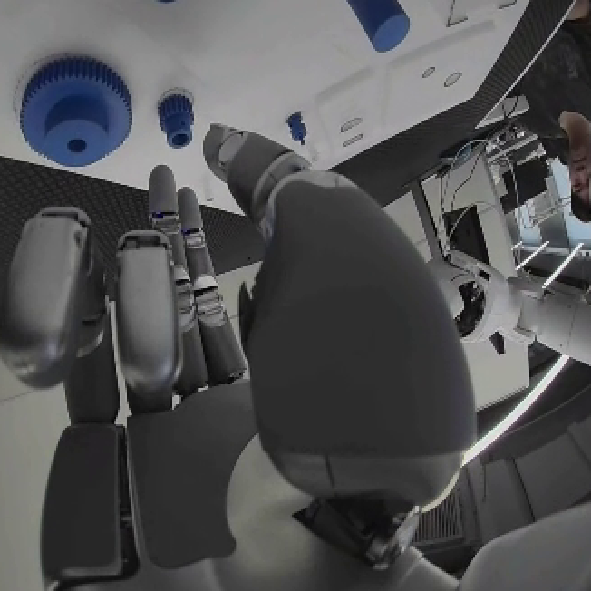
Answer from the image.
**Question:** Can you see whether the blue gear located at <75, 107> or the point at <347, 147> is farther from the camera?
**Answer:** point at <347, 147>

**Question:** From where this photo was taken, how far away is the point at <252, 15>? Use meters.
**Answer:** 0.085

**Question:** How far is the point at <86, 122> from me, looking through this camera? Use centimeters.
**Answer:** 7.2

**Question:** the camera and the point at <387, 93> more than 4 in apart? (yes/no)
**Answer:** Yes

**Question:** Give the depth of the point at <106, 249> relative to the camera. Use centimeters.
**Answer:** 26.9

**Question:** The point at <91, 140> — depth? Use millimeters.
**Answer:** 83

